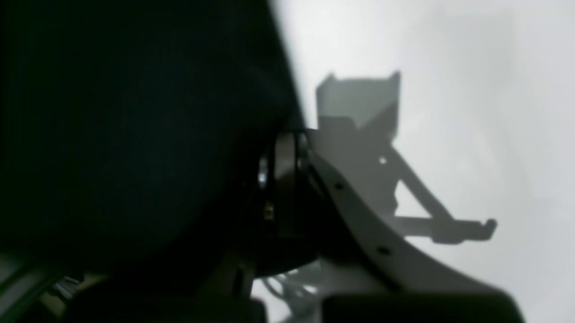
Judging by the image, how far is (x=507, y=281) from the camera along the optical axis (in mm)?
128

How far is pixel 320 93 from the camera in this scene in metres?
0.112

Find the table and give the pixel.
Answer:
(494, 89)

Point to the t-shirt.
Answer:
(135,134)
